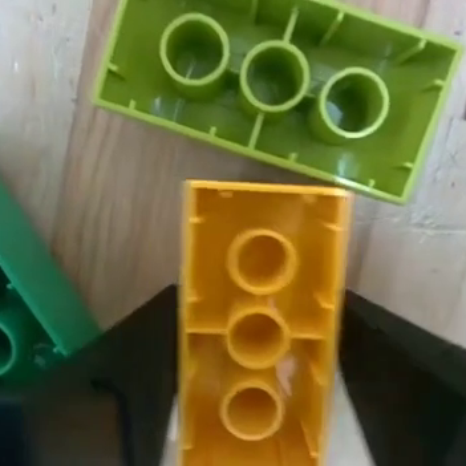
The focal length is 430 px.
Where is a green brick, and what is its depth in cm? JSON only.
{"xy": [268, 71], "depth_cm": 9.8}
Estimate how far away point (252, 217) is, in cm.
8.8
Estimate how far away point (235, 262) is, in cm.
8.5
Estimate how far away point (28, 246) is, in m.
0.099
